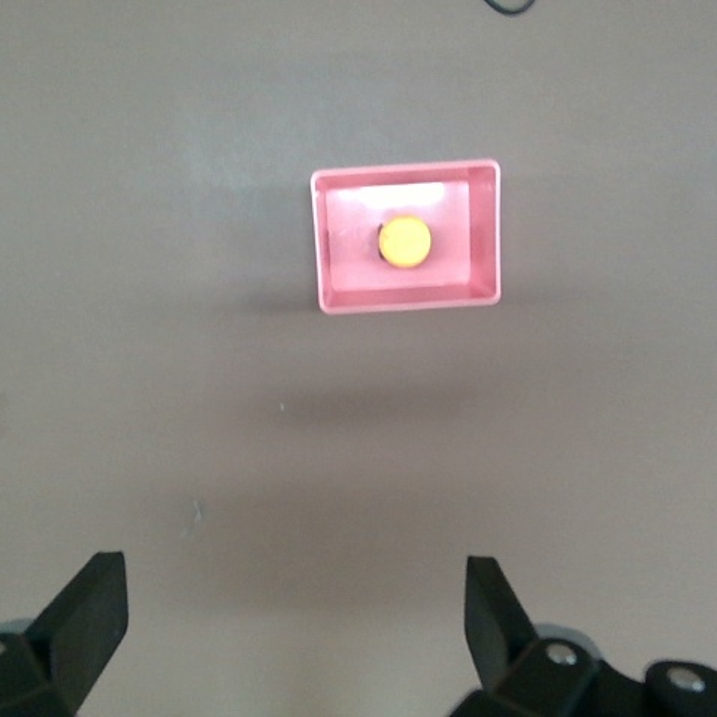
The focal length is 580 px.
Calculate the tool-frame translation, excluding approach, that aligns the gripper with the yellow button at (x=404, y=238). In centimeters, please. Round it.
Right 6 cm and up 12 cm
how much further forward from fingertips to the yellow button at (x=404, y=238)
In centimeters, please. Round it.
29 cm
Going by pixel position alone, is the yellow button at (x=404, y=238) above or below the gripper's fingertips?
Above
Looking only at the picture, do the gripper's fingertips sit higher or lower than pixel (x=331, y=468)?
Lower
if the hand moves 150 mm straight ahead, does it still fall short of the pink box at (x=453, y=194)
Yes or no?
Yes
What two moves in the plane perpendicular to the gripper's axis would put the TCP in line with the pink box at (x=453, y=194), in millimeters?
Right 115 mm and up 165 mm
